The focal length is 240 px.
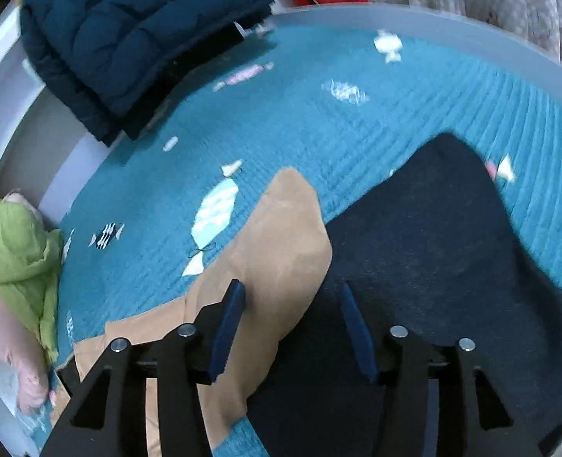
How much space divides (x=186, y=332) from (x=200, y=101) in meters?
0.620

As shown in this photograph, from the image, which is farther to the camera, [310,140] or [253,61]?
[253,61]

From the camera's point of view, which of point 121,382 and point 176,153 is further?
point 176,153

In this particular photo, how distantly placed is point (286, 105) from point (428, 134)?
246 millimetres

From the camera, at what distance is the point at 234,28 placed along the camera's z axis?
516mm

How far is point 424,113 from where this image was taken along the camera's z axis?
258 millimetres

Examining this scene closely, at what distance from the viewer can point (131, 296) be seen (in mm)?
320

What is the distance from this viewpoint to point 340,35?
45.6cm

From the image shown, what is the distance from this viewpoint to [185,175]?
39.7cm

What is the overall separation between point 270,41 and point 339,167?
605 millimetres

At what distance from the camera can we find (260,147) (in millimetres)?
353

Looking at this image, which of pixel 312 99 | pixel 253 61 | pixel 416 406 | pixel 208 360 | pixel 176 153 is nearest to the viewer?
pixel 416 406

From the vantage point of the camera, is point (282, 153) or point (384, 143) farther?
point (282, 153)

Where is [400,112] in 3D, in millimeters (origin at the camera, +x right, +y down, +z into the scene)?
(165, -162, 274)

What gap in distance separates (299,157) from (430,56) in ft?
1.202

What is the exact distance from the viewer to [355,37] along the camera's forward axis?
0.431 metres

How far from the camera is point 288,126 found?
352mm

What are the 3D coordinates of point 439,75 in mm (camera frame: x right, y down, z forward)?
(273, -268, 283)

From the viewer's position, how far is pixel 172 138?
495 millimetres

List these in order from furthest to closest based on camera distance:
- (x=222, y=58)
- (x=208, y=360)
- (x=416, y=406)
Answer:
(x=222, y=58)
(x=208, y=360)
(x=416, y=406)

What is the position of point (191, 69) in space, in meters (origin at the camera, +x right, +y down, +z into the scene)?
(-0.277, -0.478, 0.572)

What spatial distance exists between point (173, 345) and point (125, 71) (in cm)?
59.1

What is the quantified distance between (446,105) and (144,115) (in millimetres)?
676
